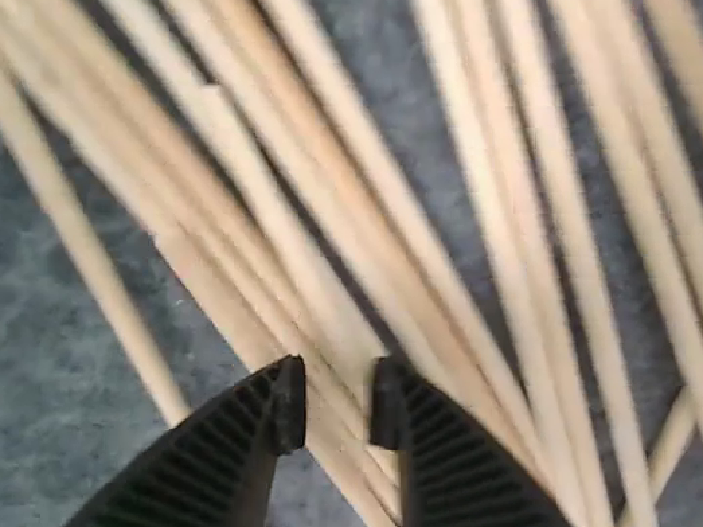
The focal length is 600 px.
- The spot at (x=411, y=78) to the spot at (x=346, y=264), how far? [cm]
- 3.8 cm
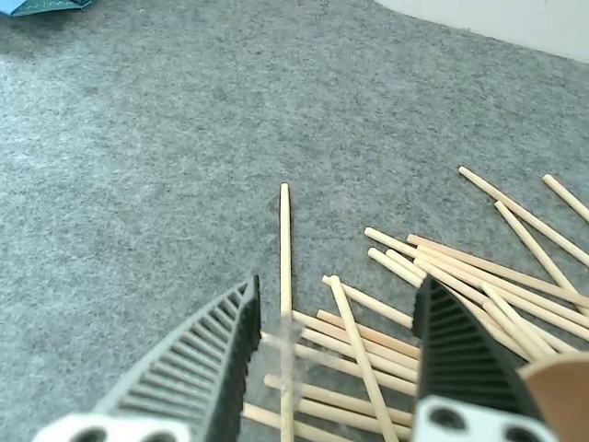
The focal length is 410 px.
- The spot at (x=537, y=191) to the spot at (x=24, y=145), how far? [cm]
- 34.0 cm
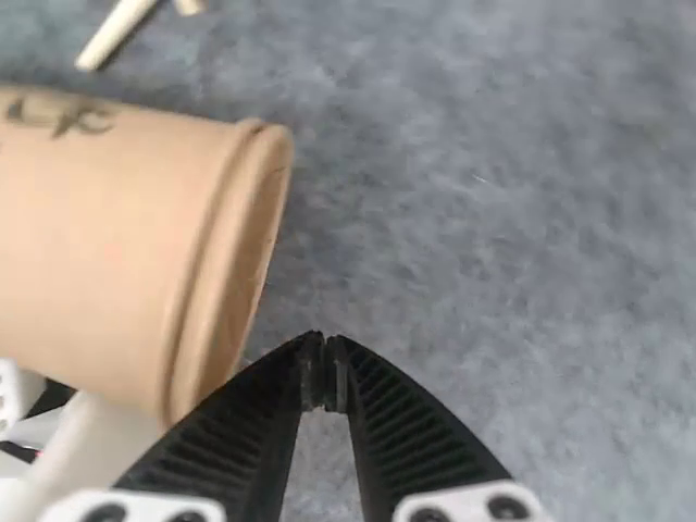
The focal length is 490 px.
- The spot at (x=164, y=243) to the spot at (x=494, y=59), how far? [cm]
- 10.3 cm
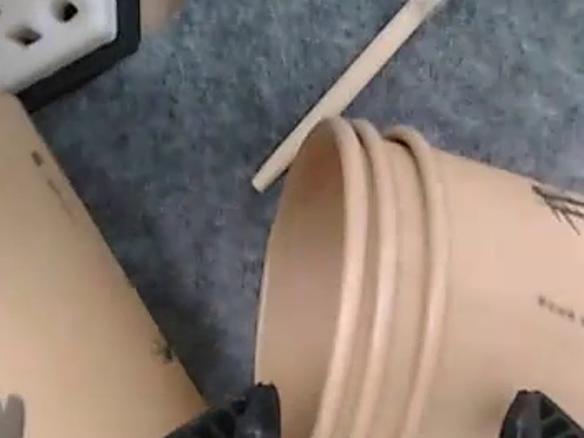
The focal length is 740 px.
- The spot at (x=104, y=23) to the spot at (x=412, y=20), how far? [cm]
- 6.7 cm
